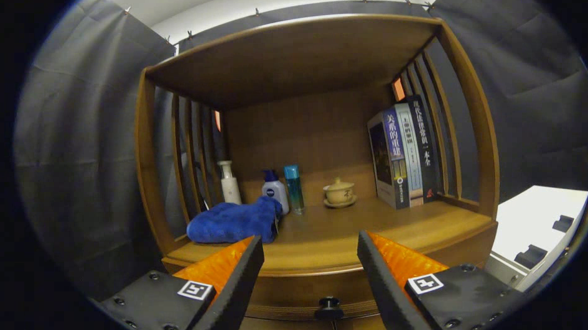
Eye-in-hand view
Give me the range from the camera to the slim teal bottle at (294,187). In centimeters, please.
around 54.6 cm
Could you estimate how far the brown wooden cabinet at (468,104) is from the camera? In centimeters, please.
around 20.7 cm
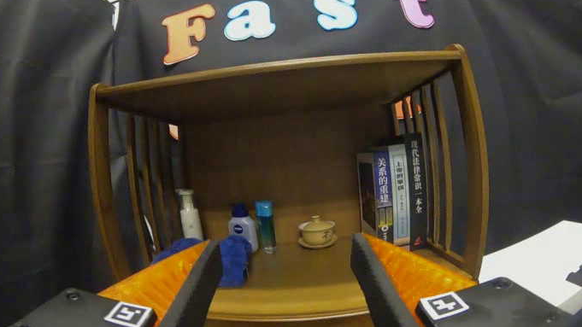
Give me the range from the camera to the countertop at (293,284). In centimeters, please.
around 47.3 cm
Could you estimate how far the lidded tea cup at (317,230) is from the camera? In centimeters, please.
around 63.0 cm
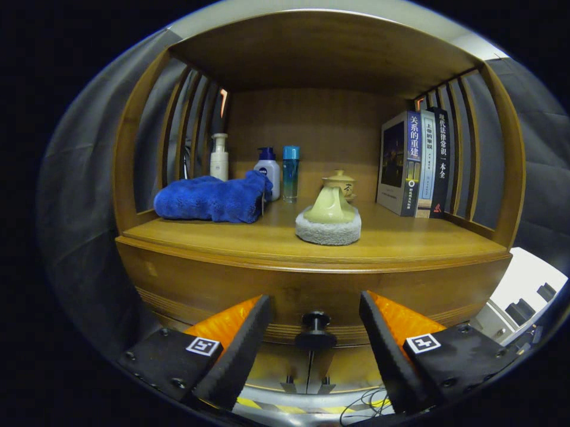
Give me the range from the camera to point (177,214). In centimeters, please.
around 26.8 cm
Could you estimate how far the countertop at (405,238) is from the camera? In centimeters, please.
around 19.4 cm
